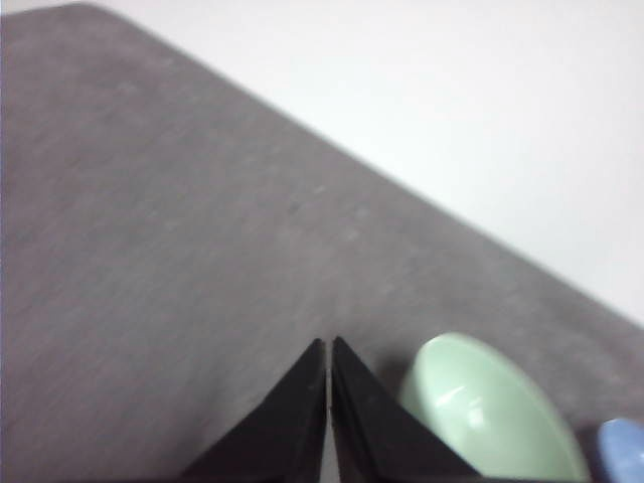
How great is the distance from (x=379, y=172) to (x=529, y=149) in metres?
0.24

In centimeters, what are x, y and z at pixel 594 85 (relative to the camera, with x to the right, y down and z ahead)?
(39.6, -23.5, 68.6)

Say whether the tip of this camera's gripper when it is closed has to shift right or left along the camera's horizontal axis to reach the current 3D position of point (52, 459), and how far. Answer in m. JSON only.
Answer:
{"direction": "left", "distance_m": 0.118}

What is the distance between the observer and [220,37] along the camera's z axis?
2.138 ft

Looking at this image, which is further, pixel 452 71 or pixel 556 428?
pixel 452 71

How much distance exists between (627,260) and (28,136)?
94.3cm

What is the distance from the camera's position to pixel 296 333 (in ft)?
1.11

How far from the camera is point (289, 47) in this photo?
25.86 inches

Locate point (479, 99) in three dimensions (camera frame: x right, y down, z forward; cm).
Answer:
(22.8, -21.7, 69.7)

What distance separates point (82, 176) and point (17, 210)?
65mm

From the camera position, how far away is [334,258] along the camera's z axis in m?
0.46

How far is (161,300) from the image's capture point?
292mm

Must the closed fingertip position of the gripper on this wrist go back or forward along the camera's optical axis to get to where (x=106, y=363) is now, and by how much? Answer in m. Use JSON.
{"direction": "forward", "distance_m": 0.115}

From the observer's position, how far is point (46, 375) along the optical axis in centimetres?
21.7

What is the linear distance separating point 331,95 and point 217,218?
37.4cm

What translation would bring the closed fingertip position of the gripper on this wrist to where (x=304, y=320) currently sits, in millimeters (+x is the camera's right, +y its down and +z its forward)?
(-20, 31, 231)

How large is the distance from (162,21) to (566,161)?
65.4 centimetres

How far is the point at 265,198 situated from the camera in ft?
1.54

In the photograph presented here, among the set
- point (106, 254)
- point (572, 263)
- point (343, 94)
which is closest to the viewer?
point (106, 254)

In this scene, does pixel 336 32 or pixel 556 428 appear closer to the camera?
pixel 556 428

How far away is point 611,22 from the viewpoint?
0.64m

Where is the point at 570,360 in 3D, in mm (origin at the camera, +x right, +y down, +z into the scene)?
(310, 153, 592)

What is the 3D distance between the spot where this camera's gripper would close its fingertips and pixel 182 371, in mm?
167

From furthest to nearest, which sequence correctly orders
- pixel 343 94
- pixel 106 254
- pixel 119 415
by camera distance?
pixel 343 94, pixel 106 254, pixel 119 415

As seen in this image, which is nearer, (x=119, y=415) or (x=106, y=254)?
(x=119, y=415)

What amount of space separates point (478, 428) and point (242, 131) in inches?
16.61

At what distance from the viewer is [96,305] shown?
0.26 meters
